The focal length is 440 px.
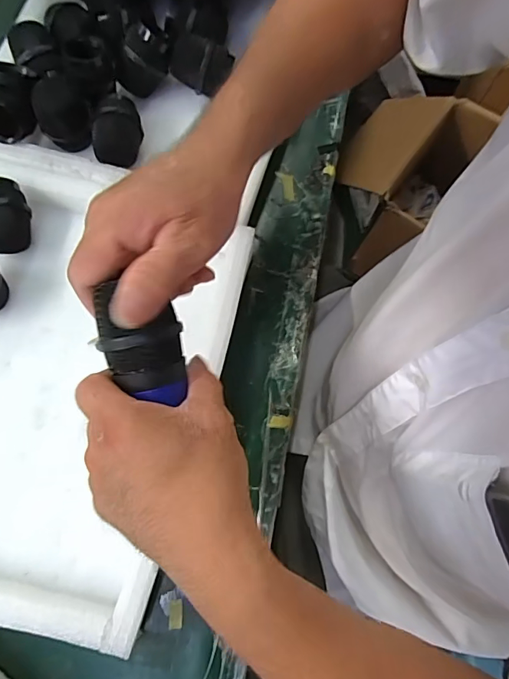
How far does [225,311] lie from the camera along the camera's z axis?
1.241 ft

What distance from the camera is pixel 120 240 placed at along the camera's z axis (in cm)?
23.0

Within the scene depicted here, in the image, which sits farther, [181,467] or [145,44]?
[145,44]

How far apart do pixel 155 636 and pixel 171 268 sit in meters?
0.29

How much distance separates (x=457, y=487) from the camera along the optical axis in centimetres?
25.7

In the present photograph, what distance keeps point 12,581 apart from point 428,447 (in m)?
0.32

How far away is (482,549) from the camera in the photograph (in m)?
0.25

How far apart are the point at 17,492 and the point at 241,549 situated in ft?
0.80

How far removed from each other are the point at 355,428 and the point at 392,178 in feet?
1.61

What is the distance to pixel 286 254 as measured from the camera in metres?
0.44

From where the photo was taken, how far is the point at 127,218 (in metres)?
0.22

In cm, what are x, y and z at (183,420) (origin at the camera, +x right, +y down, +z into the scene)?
(-3.8, 4.3, 22.8)

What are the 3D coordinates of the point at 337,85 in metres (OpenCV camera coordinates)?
(0.057, -0.176, 0.315)

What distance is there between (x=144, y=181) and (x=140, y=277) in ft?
0.18

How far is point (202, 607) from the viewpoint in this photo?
20.9 centimetres

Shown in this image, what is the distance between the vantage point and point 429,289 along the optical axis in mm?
292

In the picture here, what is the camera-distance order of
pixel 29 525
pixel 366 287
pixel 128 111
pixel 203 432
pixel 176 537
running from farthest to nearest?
pixel 366 287
pixel 128 111
pixel 29 525
pixel 203 432
pixel 176 537

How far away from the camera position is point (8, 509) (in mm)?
345

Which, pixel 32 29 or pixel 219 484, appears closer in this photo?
pixel 219 484

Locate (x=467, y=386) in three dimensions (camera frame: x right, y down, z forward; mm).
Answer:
(127, 29, 266)

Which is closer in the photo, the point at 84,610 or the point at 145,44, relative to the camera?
the point at 84,610

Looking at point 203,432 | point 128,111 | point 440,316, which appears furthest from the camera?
point 128,111

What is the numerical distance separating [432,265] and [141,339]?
0.18 meters
